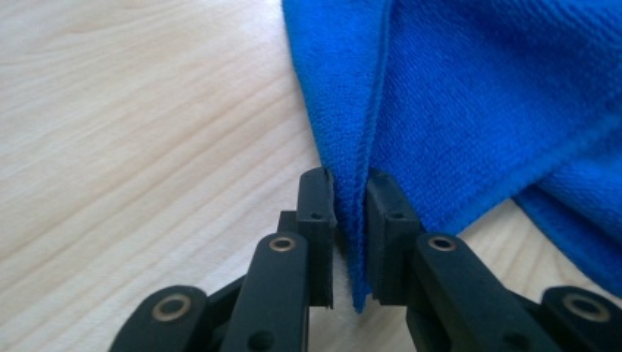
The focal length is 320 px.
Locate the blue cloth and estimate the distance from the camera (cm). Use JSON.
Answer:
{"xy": [442, 96], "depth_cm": 12.3}

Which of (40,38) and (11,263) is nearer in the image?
(11,263)

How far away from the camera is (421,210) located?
0.100m

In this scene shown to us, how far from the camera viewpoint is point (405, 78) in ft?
0.428

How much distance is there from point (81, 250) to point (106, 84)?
81mm

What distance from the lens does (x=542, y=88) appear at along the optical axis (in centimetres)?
11.1

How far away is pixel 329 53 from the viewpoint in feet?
0.444

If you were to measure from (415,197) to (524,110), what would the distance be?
0.052 m

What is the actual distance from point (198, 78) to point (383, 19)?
89mm

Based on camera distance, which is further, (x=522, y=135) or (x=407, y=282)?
(x=522, y=135)

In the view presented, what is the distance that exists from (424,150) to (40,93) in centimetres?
17.5

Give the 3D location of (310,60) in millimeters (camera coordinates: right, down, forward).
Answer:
(-1, -49, 136)

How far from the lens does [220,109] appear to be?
0.463 feet

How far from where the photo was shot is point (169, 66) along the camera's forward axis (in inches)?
6.10

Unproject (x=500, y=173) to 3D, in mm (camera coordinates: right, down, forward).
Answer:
(60, -1, 100)

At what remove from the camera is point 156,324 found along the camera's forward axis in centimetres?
5.3

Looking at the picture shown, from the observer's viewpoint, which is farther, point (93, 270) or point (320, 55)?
point (320, 55)

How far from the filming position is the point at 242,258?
0.110 metres
